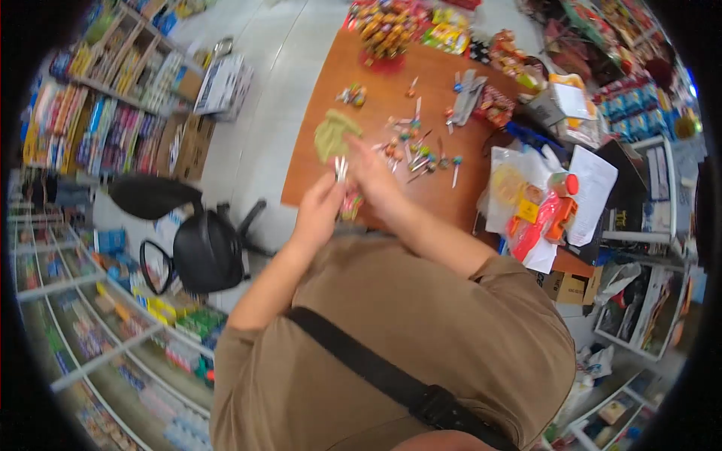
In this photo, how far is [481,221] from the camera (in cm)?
55.7

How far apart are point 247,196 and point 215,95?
0.749 meters

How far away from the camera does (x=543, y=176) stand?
1.537 feet

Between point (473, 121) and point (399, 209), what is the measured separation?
1.396 ft

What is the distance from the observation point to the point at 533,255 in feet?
1.511

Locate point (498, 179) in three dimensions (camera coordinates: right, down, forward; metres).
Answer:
(0.321, -0.082, 0.472)

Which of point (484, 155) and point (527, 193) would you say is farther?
point (484, 155)

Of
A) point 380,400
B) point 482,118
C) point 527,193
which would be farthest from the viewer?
point 482,118

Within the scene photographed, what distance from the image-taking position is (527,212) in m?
0.443

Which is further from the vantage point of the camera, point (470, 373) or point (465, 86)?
point (465, 86)

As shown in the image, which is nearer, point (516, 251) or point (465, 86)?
point (516, 251)

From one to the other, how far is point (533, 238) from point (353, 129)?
0.525 meters

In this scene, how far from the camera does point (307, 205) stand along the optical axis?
0.968 ft

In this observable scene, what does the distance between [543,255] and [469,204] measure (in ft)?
0.862

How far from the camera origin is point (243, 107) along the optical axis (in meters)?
1.354

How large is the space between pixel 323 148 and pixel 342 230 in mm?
206

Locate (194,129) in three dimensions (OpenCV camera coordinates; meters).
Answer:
(-1.110, -0.566, 1.153)

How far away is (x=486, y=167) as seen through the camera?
58.6 cm

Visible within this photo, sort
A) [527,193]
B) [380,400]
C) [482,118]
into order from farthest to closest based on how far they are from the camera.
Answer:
[482,118]
[527,193]
[380,400]

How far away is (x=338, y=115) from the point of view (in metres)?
0.526

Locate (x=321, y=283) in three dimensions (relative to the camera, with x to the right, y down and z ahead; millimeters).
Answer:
(-51, 86, 275)

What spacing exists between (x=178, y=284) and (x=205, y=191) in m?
0.706

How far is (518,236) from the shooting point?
465 mm
